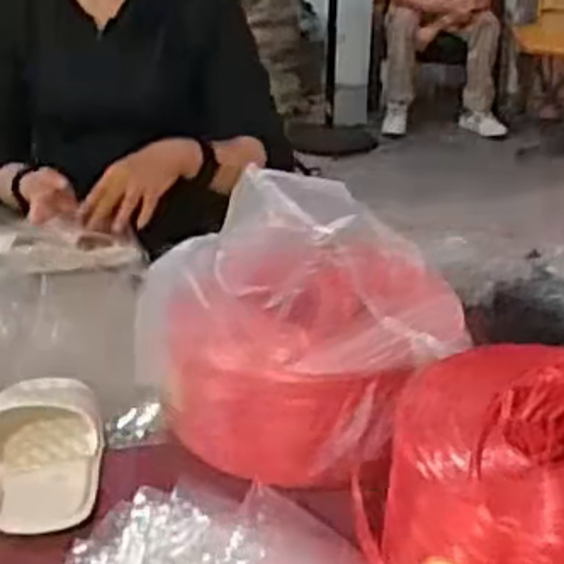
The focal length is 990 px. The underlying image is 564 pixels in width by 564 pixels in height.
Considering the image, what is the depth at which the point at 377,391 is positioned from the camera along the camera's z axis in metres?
0.85

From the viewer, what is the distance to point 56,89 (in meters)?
1.50

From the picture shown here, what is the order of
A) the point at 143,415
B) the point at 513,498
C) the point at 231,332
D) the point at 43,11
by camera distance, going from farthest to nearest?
1. the point at 43,11
2. the point at 143,415
3. the point at 231,332
4. the point at 513,498

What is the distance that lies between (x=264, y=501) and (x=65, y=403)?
33.1 cm

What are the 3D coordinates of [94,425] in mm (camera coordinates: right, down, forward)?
(-180, 139, 972)

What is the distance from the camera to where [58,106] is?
151.5 centimetres

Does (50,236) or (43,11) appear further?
(43,11)

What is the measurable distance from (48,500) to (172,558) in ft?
0.72

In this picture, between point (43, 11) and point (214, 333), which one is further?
point (43, 11)

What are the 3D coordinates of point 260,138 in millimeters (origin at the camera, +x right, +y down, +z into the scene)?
(-32, -221, 1521)

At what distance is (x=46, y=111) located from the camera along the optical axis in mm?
1518

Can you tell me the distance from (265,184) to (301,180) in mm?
36

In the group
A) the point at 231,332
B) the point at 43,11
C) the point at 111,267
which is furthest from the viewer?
the point at 43,11

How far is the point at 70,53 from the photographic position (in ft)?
4.90

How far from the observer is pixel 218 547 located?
2.260 ft

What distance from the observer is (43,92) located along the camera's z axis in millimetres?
1510

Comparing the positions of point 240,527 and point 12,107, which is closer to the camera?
point 240,527

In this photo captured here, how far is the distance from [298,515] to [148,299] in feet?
1.00

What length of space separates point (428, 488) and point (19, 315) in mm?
643

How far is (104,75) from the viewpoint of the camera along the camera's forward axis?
1.50 metres

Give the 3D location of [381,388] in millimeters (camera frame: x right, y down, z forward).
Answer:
(86, 92, 849)

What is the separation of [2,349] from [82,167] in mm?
498

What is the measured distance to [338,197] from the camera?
996mm
